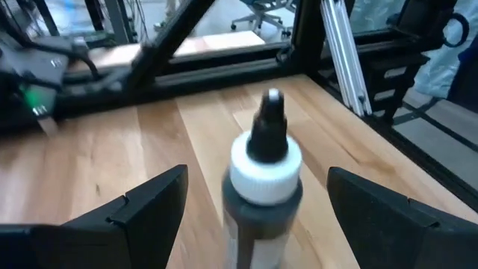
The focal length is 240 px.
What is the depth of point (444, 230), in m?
0.057
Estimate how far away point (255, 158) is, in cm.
8.2
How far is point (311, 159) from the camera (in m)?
0.225
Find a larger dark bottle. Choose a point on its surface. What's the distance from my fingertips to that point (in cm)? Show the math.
Where the fingertips would meet: pixel (263, 179), depth: about 11.0 cm
Larger dark bottle: pixel (261, 182), depth: about 8.0 cm
Forward = object depth - fingertip depth = 8.0 - 11.0 = -3.0 cm
Right of the fingertips: about -0.3 cm
Down from the fingertips: about -0.4 cm
Distance = sqrt(forward^2 + right^2 + down^2) = sqrt((-3.0)^2 + (-0.3)^2 + (-0.4)^2) = 3.0 cm
